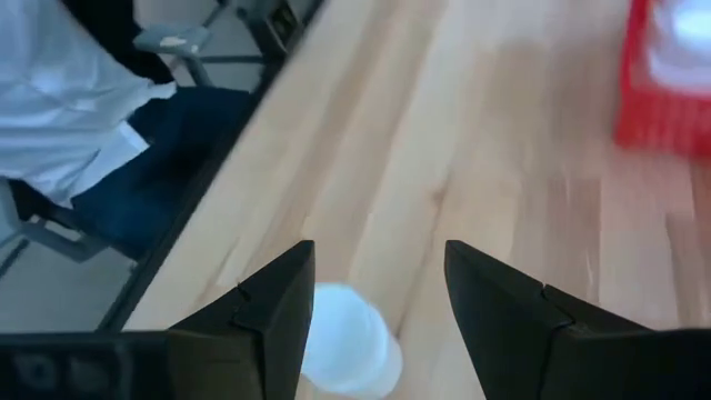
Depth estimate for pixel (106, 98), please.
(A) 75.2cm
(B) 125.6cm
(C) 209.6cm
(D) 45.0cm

(A) 75.2cm

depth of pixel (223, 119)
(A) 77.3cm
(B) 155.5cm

(A) 77.3cm

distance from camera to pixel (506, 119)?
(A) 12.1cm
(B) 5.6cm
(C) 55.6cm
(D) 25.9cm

(D) 25.9cm

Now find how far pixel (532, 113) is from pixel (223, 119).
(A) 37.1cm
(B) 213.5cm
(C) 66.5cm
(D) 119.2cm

(C) 66.5cm

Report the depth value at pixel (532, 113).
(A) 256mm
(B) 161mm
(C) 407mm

(A) 256mm

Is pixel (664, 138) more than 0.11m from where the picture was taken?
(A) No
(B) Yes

(B) Yes

